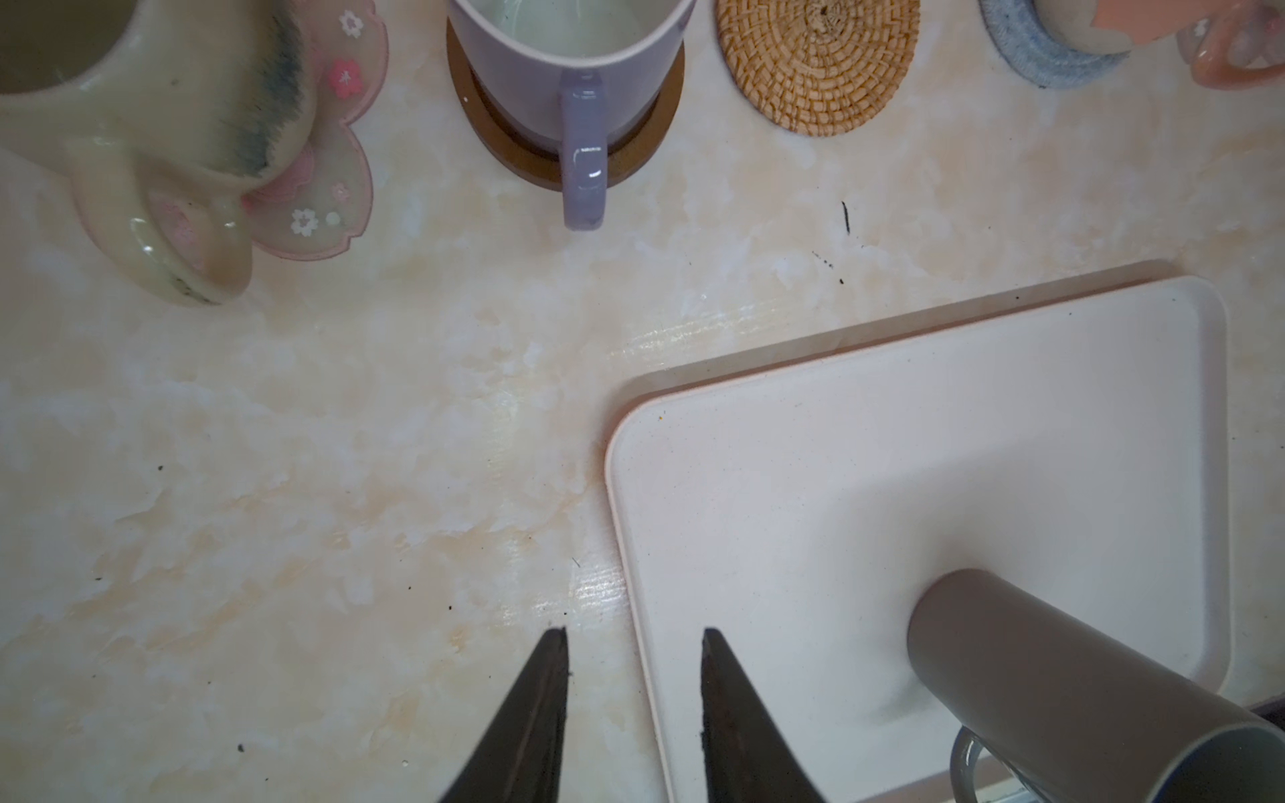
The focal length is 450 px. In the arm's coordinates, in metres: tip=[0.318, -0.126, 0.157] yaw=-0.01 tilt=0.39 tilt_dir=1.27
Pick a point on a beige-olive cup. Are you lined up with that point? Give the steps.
Beige-olive cup: at (158, 96)
Going straight down, the gripper lands at: (594, 468)
Offset right in the picture ≈ -0.127 m
Offset up in the picture ≈ 0.127 m
Picture right, in the arm's axes = (cos(yaw), sin(yaw)) = (cos(-0.01), sin(-0.01)) = (1.000, -0.010)
Picture up, in the arm's axes = (-sin(yaw), cos(yaw)) = (0.010, 1.000)
Move = offset right × picture right + offset up × picture up = -0.127 × (1.000, -0.010) + 0.127 × (0.010, 1.000) = (-0.126, 0.128) m
Goal = tip + move = (0.318, -0.126) + (-0.126, 0.128) = (0.192, 0.002) m
Distance to move = √((-0.126)² + 0.128²) = 0.180 m
Lined up (within 0.02 m)? 0.180 ≥ 0.02, so no
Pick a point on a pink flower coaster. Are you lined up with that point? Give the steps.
Pink flower coaster: at (310, 210)
Going straight down, the gripper lands at: (594, 468)
Offset right in the picture ≈ -0.130 m
Offset up in the picture ≈ 0.119 m
Picture right, in the arm's axes = (cos(yaw), sin(yaw)) = (cos(-0.01), sin(-0.01)) = (1.000, -0.010)
Picture up, in the arm's axes = (-sin(yaw), cos(yaw)) = (0.010, 1.000)
Move = offset right × picture right + offset up × picture up = -0.130 × (1.000, -0.010) + 0.119 × (0.010, 1.000) = (-0.129, 0.120) m
Goal = tip + move = (0.318, -0.126) + (-0.129, 0.120) = (0.189, -0.006) m
Distance to move = √((-0.129)² + 0.120²) = 0.176 m
Lined up (within 0.02 m)? 0.176 ≥ 0.02, so no
